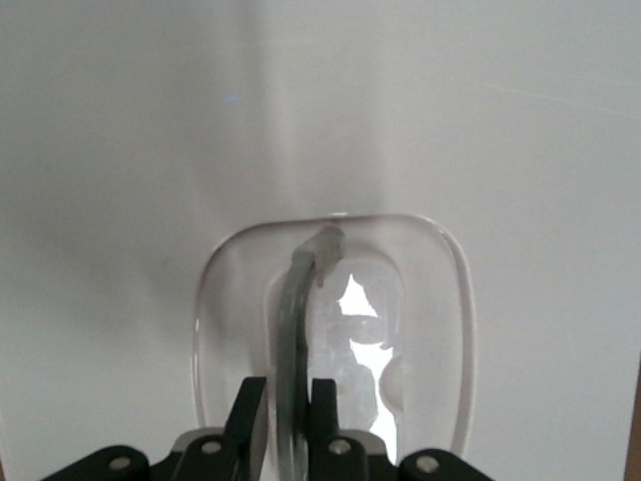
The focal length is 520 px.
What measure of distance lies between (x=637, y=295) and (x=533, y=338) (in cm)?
4.1

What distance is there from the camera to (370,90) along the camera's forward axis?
0.16 meters

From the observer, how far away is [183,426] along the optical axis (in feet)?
0.61

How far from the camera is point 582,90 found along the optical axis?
0.540 feet

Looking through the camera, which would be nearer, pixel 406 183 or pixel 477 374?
pixel 406 183

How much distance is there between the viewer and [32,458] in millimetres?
175

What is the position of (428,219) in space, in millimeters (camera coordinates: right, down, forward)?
(36, -7, 173)

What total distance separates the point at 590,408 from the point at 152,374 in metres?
0.17

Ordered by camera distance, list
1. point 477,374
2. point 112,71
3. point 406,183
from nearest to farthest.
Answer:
point 112,71 < point 406,183 < point 477,374

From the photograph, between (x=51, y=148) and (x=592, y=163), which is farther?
(x=592, y=163)

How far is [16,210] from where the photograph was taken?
0.15 metres

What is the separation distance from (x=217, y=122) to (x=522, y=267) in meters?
0.11

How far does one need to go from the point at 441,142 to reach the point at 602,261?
0.247ft

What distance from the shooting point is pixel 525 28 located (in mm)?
157

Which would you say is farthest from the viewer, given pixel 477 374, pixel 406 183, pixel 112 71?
pixel 477 374

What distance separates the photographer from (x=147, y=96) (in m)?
0.15

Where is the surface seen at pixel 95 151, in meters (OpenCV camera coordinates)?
(-0.067, -0.026, 0.153)

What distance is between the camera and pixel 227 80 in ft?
0.50

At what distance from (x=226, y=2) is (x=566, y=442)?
0.20 meters

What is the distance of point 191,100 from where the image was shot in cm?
15.2

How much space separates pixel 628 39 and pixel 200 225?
147 millimetres

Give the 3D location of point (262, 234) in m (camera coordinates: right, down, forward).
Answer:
(-0.019, -0.002, 0.168)

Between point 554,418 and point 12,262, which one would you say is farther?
point 554,418
